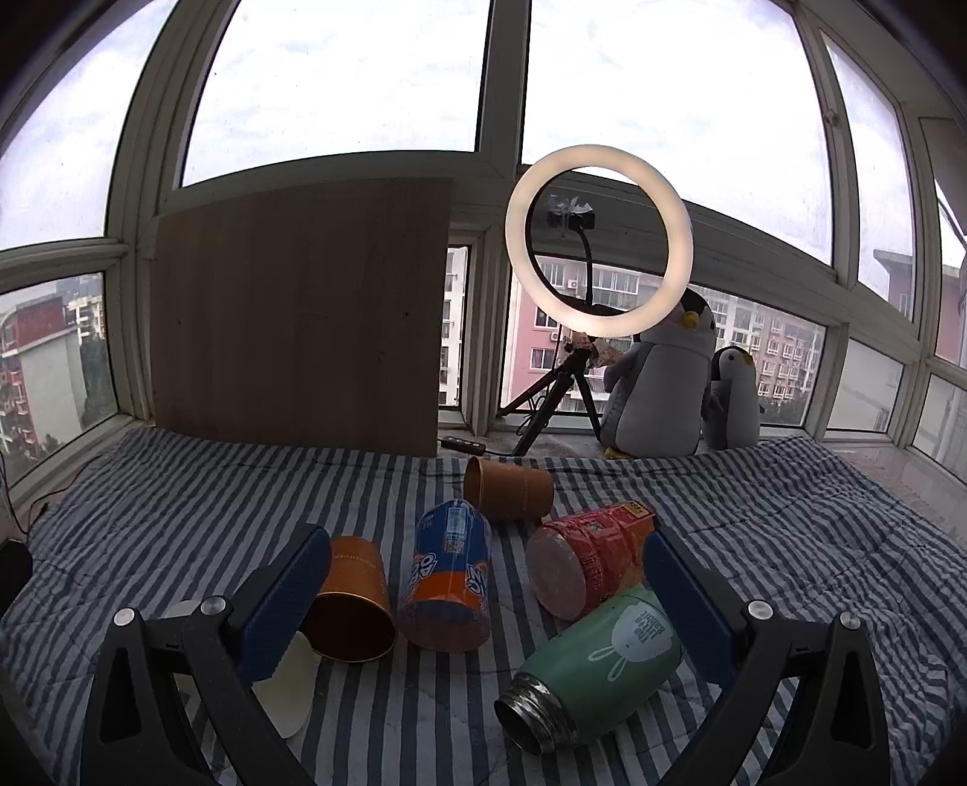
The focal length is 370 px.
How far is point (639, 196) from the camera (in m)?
0.49
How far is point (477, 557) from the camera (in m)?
0.27
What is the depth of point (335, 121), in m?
0.44
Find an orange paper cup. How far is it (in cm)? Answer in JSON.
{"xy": [505, 492], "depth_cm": 36.8}
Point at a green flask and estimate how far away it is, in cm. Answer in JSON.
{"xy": [596, 672], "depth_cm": 16.3}
